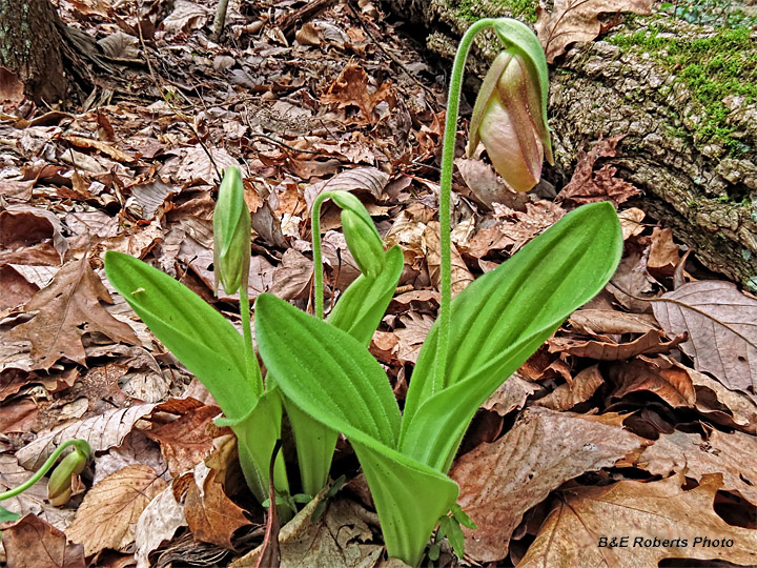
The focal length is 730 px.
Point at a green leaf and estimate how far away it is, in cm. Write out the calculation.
Position in the image: (507, 325)
Edge pixels: (400, 447), (610, 205)
Apparent size = sqrt((610 - 400)^2 + (447 - 205)^2) = 320 px
Real size: about 12.4 cm
Distance from the camera = focal length * real size / apparent size = 730 * 12.4 / 320 = 28.3 cm
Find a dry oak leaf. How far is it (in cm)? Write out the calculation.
Position in the image: (532, 470)
Edge pixels: (465, 529), (616, 416)
Apparent size = sqrt((616 - 465)^2 + (529 - 416)^2) = 189 px
Real size: about 8.4 cm
Distance from the camera = focal length * real size / apparent size = 730 * 8.4 / 189 = 32.4 cm
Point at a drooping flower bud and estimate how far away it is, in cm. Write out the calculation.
Position in the image: (514, 108)
Edge pixels: (512, 188), (514, 20)
Apparent size = sqrt((514 - 512)^2 + (188 - 20)^2) = 168 px
Real size: about 5.8 cm
Distance from the camera = focal length * real size / apparent size = 730 * 5.8 / 168 = 25.2 cm
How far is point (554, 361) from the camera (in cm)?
38.1
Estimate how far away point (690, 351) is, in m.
0.385
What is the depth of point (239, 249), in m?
0.260
